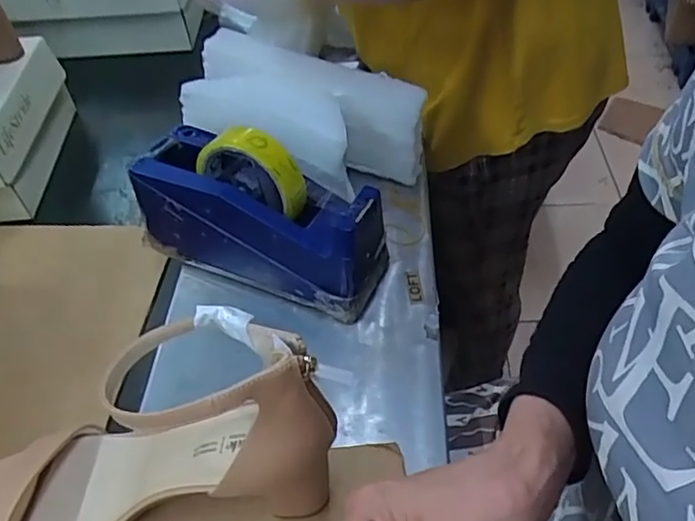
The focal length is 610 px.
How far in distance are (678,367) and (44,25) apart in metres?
0.877

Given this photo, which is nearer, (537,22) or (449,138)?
(537,22)

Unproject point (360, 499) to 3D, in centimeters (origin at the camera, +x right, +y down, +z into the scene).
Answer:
(0.6, 10.2, 26.1)

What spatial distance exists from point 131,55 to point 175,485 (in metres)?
0.686

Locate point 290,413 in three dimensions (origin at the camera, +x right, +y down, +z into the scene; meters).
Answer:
(-0.028, 0.077, 0.313)

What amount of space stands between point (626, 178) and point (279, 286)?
1742 mm

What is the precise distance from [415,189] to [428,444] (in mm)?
275

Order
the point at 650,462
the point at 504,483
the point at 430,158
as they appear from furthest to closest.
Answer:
the point at 430,158 → the point at 504,483 → the point at 650,462

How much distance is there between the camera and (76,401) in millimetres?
553

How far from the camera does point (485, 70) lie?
0.626 metres

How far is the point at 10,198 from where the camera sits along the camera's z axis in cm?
64.5

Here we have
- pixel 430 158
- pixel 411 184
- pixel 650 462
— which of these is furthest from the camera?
pixel 430 158

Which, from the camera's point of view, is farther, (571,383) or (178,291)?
(178,291)

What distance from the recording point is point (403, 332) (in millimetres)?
507

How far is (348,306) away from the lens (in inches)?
19.64

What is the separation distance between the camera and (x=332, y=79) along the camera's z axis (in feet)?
1.856

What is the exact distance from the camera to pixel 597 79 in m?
0.682

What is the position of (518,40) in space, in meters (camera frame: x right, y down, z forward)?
(0.175, -0.225, 0.606)

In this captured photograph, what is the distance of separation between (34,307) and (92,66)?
1.392ft

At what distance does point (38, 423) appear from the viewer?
55.2 centimetres

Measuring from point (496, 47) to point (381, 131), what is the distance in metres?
0.151

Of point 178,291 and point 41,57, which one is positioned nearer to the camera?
point 178,291

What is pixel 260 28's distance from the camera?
75.8 centimetres
